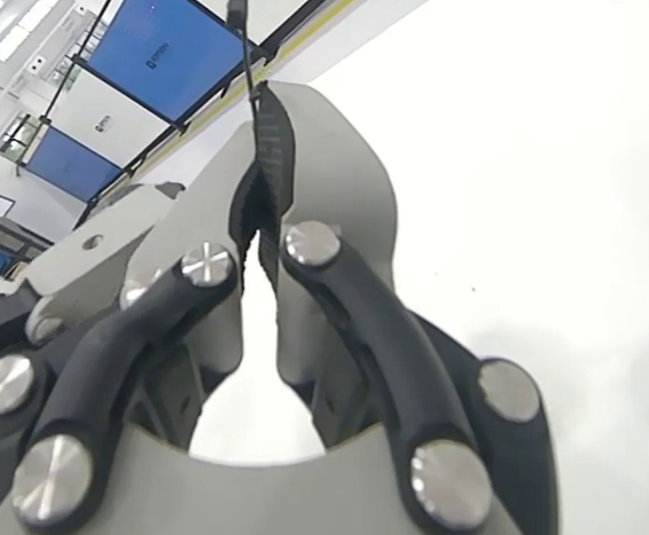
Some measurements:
Prompt: Can you tell how much farther the camera is from pixel column 235, row 79 than from pixel column 336, row 260?
Response: roughly 326.7cm

Prompt: Please report how much more distance separates the camera from pixel column 249, row 311 than from pixel column 506, row 440.
Response: roughly 36.7cm

Prompt: In terms of depth, which comes first from the camera: pixel column 23, row 91 or pixel column 170, row 94?
Response: pixel column 170, row 94

Prompt: What's the z-distance of pixel column 521, row 197 from the camera?
Response: roughly 28.2cm

Prompt: How far is pixel column 521, row 197 from pixel column 506, row 440?
Response: roughly 22.5cm

Prompt: need distance pixel column 249, row 311 to pixel column 170, row 94
Response: roughly 364.1cm

